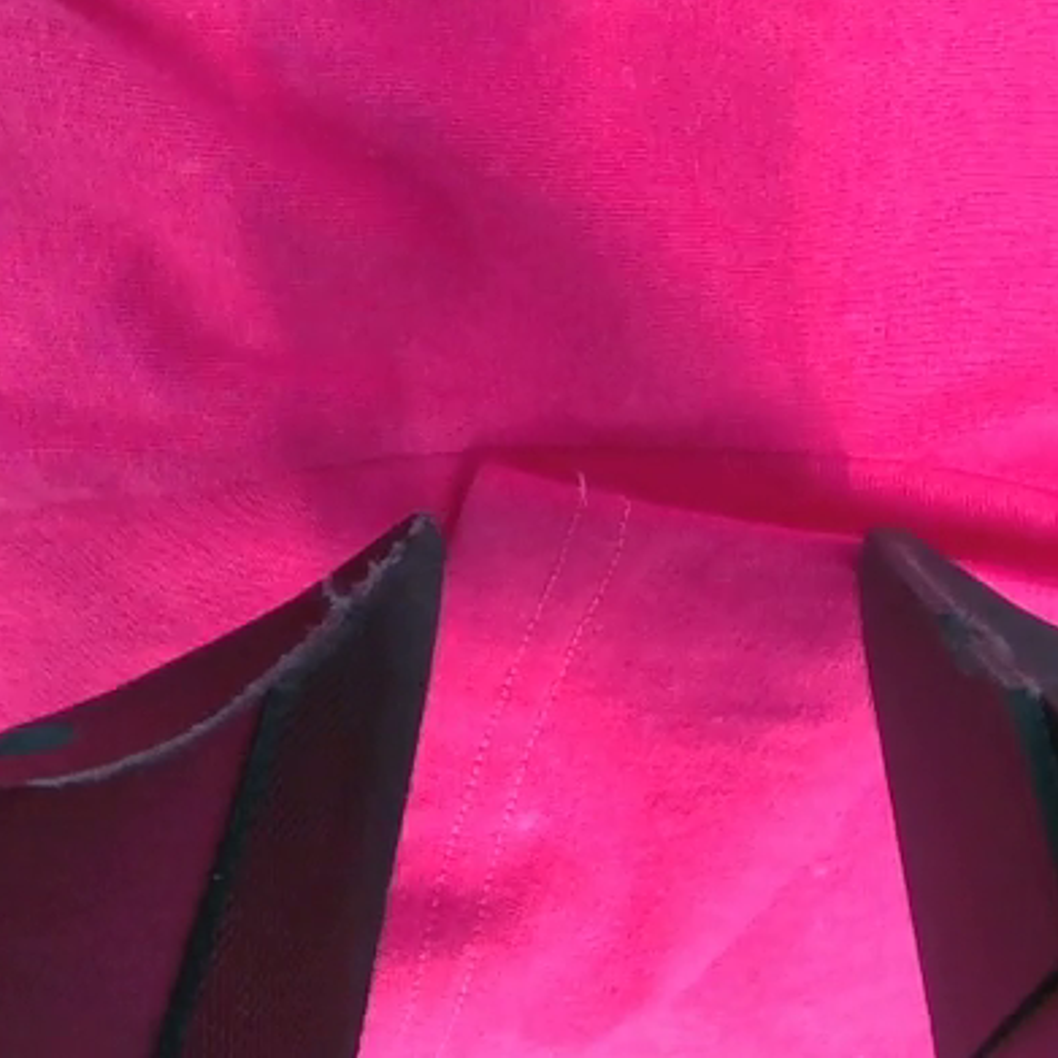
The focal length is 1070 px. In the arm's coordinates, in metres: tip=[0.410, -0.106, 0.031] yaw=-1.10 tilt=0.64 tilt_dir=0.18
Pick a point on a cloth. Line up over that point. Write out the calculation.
Cloth: at (1024, 179)
Going straight down, the gripper lands at: (652, 535)
Error right in the picture ~ 0.057 m
Error up in the picture ~ 0.050 m
Picture right, in the arm's axes = (cos(yaw), sin(yaw)) = (cos(-1.10), sin(-1.10)) = (0.454, -0.891)
Picture up, in the arm's axes = (-sin(yaw), cos(yaw)) = (0.891, 0.454)
Move = error right * picture right + error up * picture up = 0.057 * (0.454, -0.891) + 0.050 * (0.891, 0.454) = (0.070, -0.028) m
Target = tip + move = (0.410, -0.106) + (0.070, -0.028) = (0.480, -0.134) m
Length of the move = sqrt(0.070**2 + (-0.028)**2) = 0.075 m
Lined up before the move (within 0.02 m)? 0.075 >= 0.02, so no
